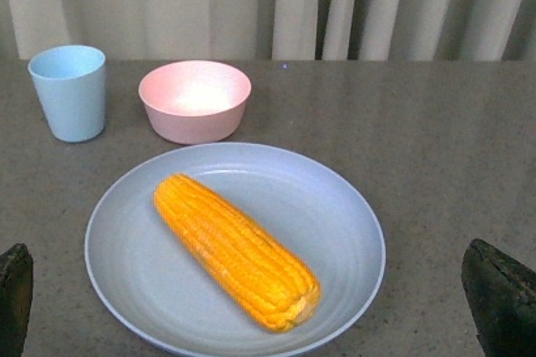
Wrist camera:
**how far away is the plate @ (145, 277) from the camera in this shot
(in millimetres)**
Close to 385 millimetres.

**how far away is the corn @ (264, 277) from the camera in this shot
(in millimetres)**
Close to 335 millimetres.

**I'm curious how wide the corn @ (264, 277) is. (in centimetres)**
Around 4.8 centimetres, I'd say.

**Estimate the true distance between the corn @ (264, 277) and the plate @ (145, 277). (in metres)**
I get 0.097 metres.

